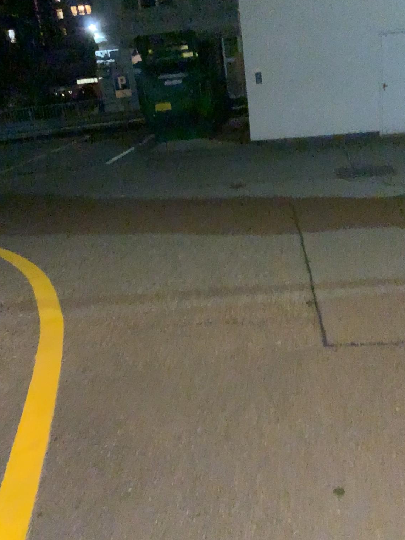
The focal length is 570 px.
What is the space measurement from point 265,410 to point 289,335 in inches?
30.4

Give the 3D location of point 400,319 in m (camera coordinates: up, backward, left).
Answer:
(-0.29, -3.24, -1.15)

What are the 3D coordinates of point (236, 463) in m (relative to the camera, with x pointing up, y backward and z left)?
(-0.75, -2.20, -0.13)

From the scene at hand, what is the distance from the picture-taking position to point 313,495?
1.98 meters

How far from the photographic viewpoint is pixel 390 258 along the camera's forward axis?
14.3ft

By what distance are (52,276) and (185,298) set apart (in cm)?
145

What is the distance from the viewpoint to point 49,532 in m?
2.00

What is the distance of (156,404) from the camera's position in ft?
8.83

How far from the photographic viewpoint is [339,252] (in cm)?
466

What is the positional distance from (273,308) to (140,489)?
1.74 meters

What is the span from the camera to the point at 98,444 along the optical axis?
2448mm

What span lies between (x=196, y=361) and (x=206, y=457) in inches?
32.7

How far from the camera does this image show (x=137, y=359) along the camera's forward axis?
3.18m

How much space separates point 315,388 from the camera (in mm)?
2635

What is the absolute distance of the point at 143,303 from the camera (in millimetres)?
4032

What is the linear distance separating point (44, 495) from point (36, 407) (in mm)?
695

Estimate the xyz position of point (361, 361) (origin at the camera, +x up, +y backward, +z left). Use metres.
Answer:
(-0.46, -2.83, -0.80)
